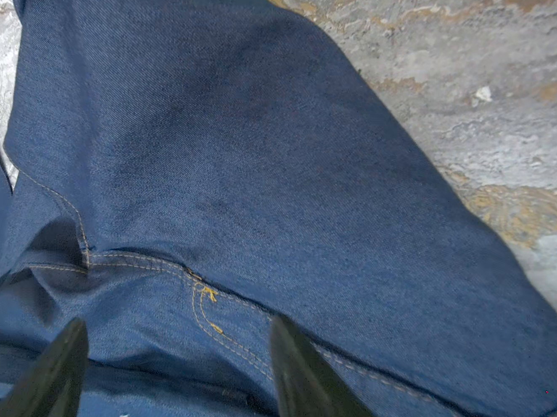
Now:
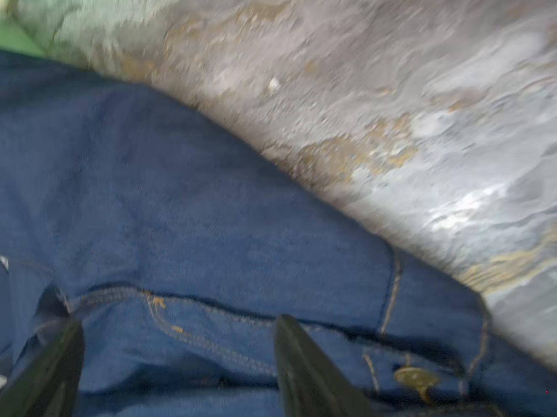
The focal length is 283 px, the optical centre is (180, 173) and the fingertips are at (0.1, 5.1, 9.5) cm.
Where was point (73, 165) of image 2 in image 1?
[180, 97]
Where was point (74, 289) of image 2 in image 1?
[107, 243]
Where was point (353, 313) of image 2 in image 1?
[502, 405]
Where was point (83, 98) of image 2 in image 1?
[239, 12]
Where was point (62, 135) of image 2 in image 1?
[190, 51]
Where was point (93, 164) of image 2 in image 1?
[200, 106]
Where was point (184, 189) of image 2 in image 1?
[328, 182]
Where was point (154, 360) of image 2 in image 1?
[170, 348]
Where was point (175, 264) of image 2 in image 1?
[260, 263]
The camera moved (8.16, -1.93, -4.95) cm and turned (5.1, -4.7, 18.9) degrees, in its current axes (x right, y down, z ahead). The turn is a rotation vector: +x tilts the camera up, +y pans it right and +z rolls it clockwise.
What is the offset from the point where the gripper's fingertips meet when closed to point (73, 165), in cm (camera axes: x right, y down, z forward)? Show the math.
Match in image 1: (180, 97)
Lens distortion: small
With the camera's turn undone = (180, 97) rotated by (-5.1, 4.7, -18.9) degrees = (183, 123)
Shift in x = 183 - 73 = 110 px
Pixels from centre = 183 - 180 = 3 px
Depth = (focal length · move right - pixels from centre · move ahead) / shift = (283 · 8.16 - 3 · (-4.95)) / 110 = (2309.28 - (-14.85)) / 110 = 2324.13 / 110 = 21.1 cm
Right of the camera = (x - centre x) · depth / focal length = (73 - 180) · 21.1 / 283 = -8.0 cm
Down from the camera = (y - centre y) · depth / focal length = (165 - 173) · 21.1 / 283 = -0.6 cm
Offset = (right, down, depth) - fingertips = (-8.0, -0.6, 21.1) - (0.1, 5.1, 9.5) = (-8.1, -5.7, 11.6) cm
Between the fingers? no
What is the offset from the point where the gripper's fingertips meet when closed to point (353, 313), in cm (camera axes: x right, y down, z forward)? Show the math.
Match in image 1: (502, 405)
Lens distortion: small
With the camera's turn undone = (502, 405) rotated by (-5.1, 4.7, -18.9) degrees = (664, 334)
Shift in x = 664 - 353 = 311 px
Pixels from centre = 664 - 180 = 484 px
Depth = (focal length · move right - pixels from centre · move ahead) / shift = (283 · 8.16 - 484 · (-4.95)) / 311 = (2309.28 - (-2395.8)) / 311 = 4705.08 / 311 = 15.1 cm
Right of the camera ≈ 9.3 cm
Down from the camera ≈ 7.0 cm
Offset = (right, down, depth) - fingertips = (9.3, 7.0, 15.1) - (0.1, 5.1, 9.5) = (9.2, 1.9, 5.6) cm
Between the fingers? no
